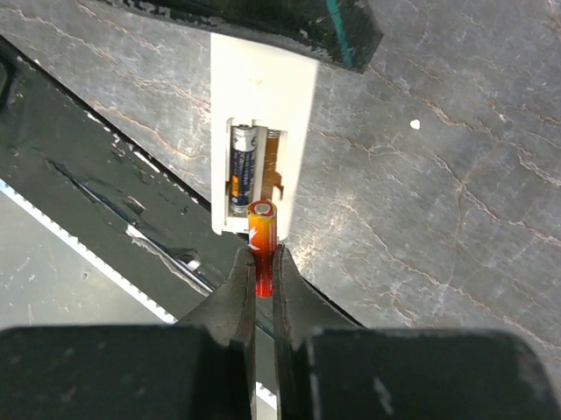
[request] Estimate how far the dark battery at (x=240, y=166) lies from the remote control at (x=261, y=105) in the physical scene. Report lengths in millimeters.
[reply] Around 28 millimeters
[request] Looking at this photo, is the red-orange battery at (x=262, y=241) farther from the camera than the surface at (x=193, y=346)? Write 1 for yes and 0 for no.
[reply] 1
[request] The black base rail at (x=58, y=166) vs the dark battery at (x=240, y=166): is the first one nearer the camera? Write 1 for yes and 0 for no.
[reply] 0
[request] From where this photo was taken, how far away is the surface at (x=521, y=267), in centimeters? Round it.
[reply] Around 29 centimeters
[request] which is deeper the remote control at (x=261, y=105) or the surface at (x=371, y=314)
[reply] The surface at (x=371, y=314)
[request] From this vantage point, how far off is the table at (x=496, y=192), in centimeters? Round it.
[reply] Around 27 centimeters
